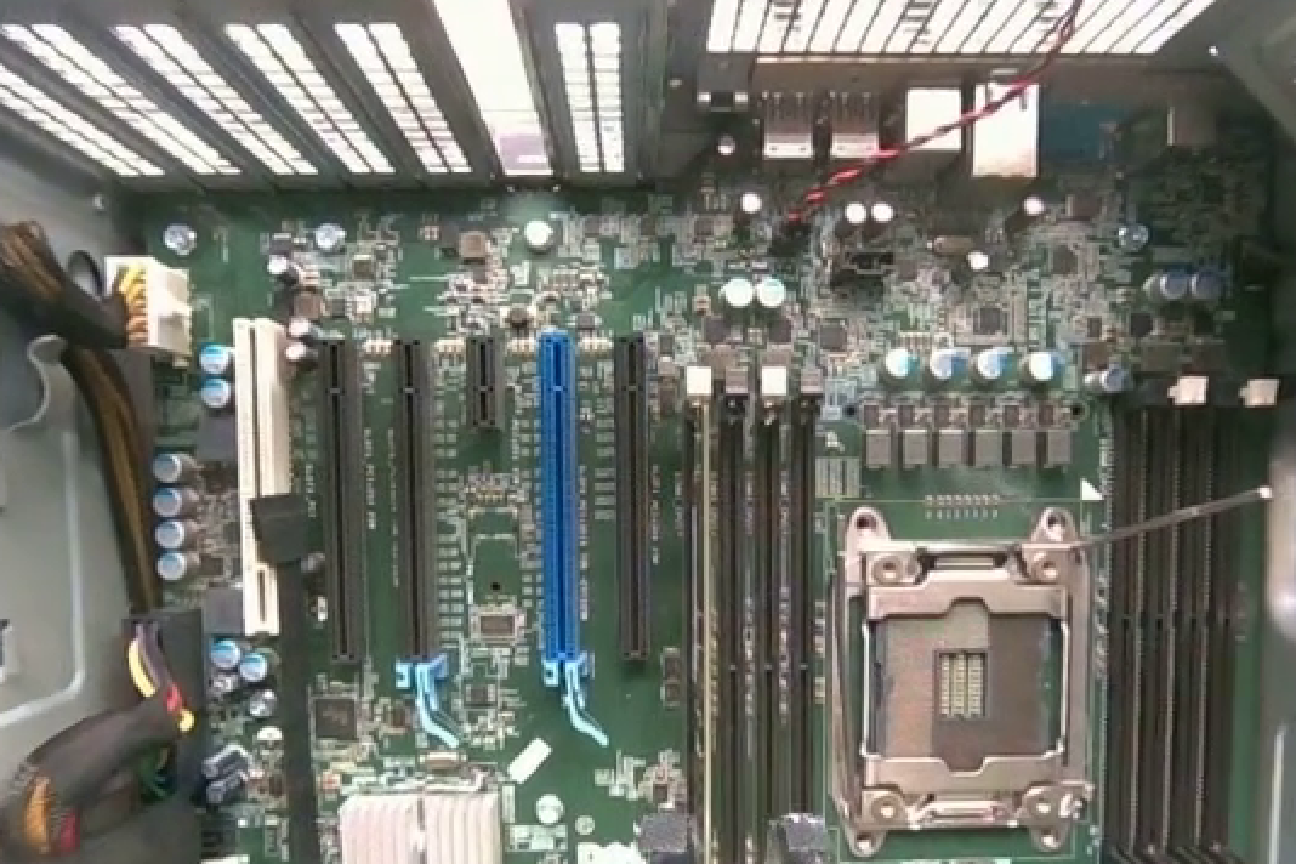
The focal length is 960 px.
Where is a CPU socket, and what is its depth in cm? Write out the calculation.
Position in the image: (959, 675)
Edges: (961, 542), (961, 828)
Span in pixels = 828 − 542 = 286 px
Actual span ≈ 8.5 cm
Depth = focal length × actual span ÷ span in pixels = 960 × 8.5 ÷ 286 = 28.5 cm
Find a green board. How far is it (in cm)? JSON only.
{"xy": [641, 263], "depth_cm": 27.4}
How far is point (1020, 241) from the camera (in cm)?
27.7
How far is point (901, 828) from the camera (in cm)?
28.2
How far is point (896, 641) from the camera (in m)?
0.280
